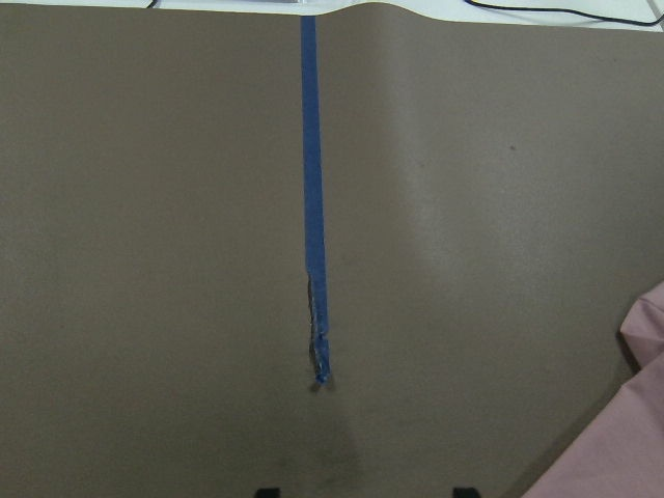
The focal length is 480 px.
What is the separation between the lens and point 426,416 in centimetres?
21.0

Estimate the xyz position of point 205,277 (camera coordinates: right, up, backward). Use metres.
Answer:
(-0.061, -0.012, -0.234)

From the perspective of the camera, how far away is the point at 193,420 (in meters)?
0.202

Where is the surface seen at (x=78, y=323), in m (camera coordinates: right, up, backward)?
(-0.115, -0.032, -0.219)

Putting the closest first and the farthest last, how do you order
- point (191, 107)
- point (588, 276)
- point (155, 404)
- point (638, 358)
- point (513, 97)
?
point (155, 404), point (638, 358), point (588, 276), point (191, 107), point (513, 97)

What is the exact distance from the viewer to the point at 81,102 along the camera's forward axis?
0.283 meters

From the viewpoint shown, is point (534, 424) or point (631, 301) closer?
point (534, 424)

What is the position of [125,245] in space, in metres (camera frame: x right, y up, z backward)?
(-0.103, 0.003, -0.240)

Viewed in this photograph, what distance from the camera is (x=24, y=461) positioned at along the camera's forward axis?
0.623ft

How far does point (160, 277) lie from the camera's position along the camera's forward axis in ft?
0.763

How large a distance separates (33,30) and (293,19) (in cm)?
16.8

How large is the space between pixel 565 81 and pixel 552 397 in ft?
0.711

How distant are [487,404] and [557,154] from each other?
0.533 ft

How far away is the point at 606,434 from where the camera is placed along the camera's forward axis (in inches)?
8.28

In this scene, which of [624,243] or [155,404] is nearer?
[155,404]

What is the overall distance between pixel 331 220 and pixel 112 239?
111mm

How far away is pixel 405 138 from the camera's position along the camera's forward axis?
0.943 ft

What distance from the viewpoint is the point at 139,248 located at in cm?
23.9

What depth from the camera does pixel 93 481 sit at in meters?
0.188

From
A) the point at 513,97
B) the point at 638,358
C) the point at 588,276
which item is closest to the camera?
the point at 638,358

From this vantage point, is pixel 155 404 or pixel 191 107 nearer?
pixel 155 404

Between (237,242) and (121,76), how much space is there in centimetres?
14.0

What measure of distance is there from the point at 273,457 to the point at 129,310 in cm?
9.4
